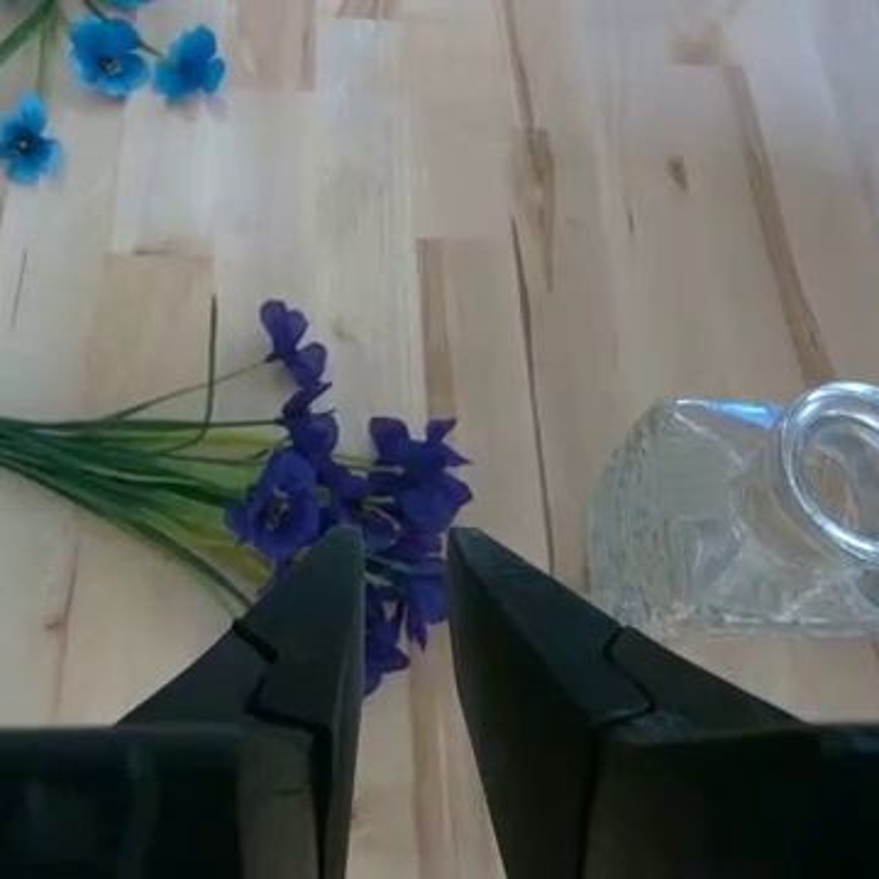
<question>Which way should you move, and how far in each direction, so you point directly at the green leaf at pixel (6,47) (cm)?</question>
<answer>16.6 cm to the left; 9.5 cm up.</answer>
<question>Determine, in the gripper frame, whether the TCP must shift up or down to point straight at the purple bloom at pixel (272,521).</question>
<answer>Down.</answer>
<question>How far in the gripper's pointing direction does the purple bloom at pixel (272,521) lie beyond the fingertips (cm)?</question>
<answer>12.3 cm.</answer>
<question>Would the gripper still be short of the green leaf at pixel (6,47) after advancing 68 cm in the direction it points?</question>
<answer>No.</answer>
